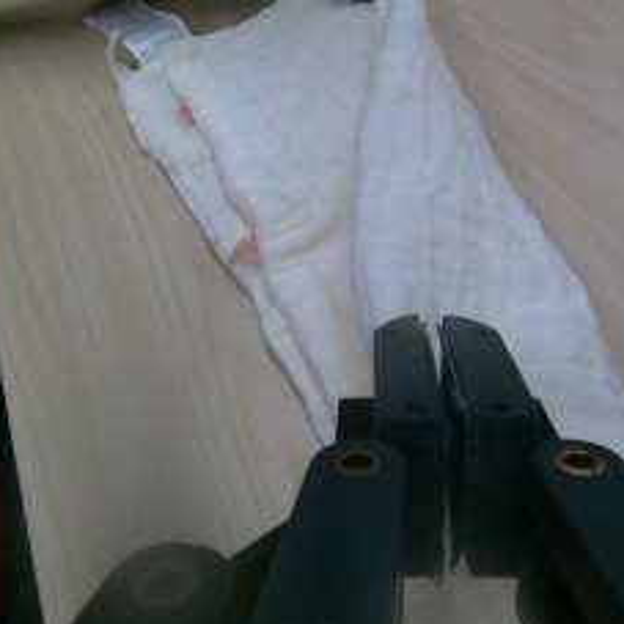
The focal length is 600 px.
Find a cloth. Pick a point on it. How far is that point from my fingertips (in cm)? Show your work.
Where the fingertips would meet: at (425, 364), depth ≈ 11.2 cm
Cloth: at (303, 119), depth ≈ 23.1 cm
Forward = object depth − fingertip depth = 23.1 − 11.2 = 11.9 cm
Right of the fingertips ≈ -3.8 cm
Down from the fingertips ≈ -8.8 cm
Distance = √(forward² + right² + down²) = √(11.9² + (-3.8)² + (-8.8)²) = 15.3 cm
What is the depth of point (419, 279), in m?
0.165
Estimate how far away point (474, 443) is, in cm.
7.5
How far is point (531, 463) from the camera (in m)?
0.070
